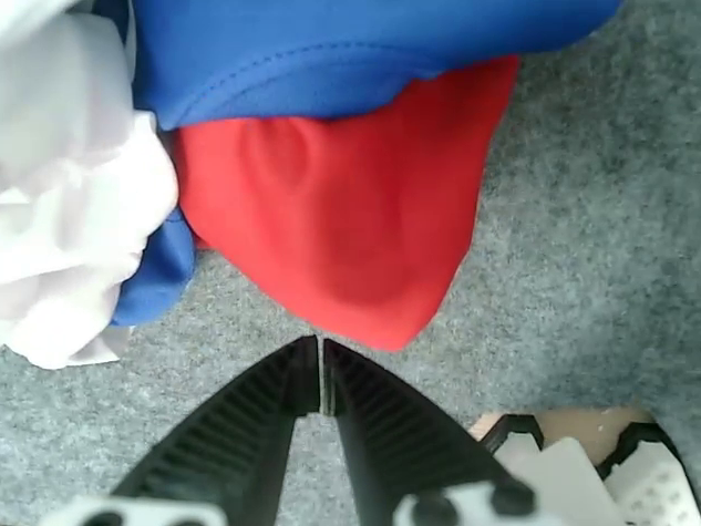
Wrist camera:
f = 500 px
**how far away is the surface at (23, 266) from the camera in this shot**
121 mm

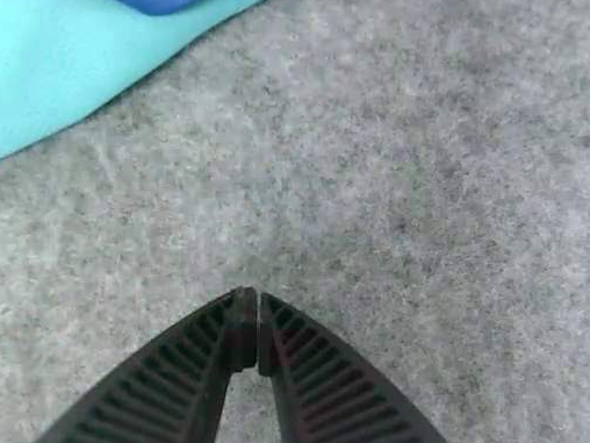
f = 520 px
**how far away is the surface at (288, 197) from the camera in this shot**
142 mm

